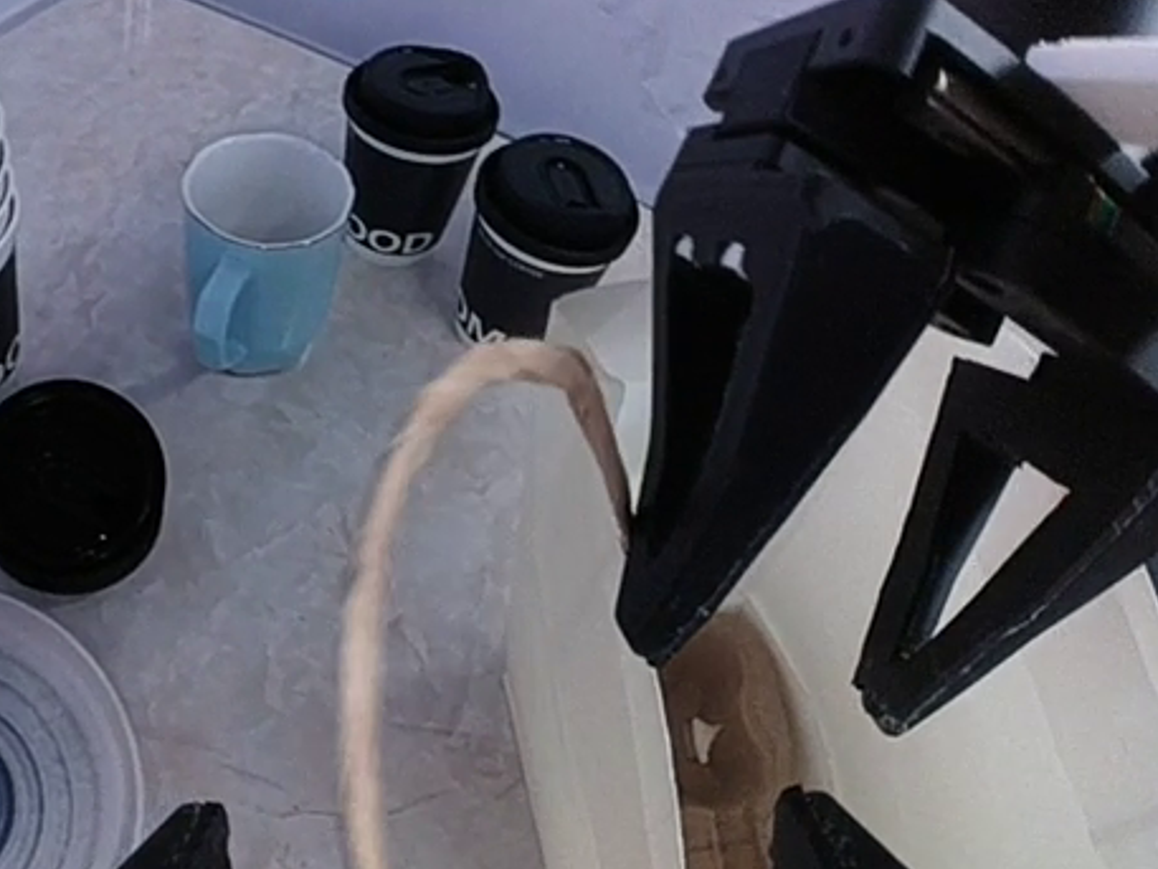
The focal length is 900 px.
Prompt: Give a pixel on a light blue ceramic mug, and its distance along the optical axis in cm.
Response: (262, 267), 39 centimetres

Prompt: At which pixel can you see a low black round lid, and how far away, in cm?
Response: (64, 485), 37 centimetres

